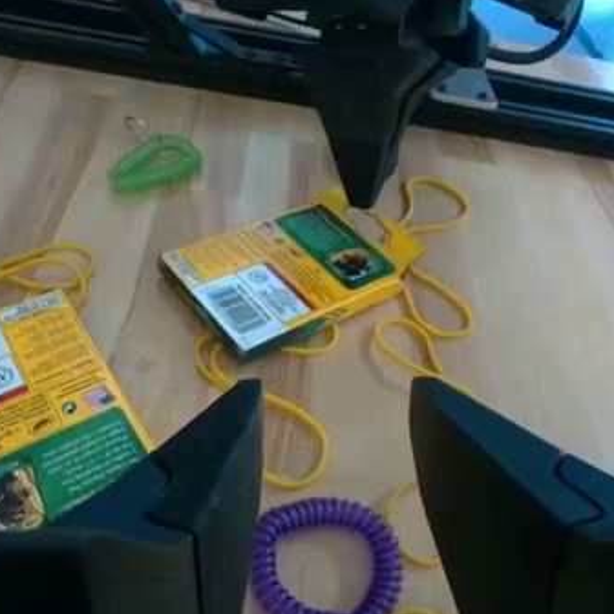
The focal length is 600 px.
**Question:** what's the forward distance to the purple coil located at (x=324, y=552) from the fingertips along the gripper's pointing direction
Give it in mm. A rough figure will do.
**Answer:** 72 mm

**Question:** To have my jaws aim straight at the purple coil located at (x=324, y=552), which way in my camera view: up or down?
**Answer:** Down

